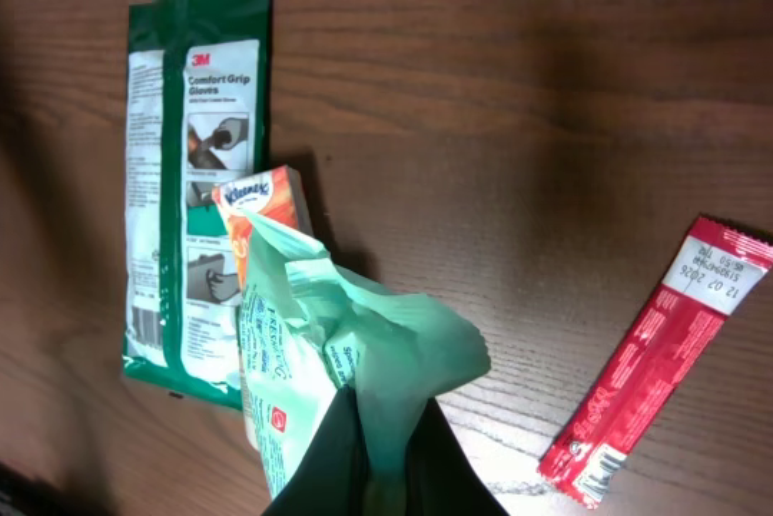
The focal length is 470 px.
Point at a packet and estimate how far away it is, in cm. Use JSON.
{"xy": [722, 263], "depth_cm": 20.8}
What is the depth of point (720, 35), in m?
0.205
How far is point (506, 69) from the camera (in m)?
0.246
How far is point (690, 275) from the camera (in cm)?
21.4
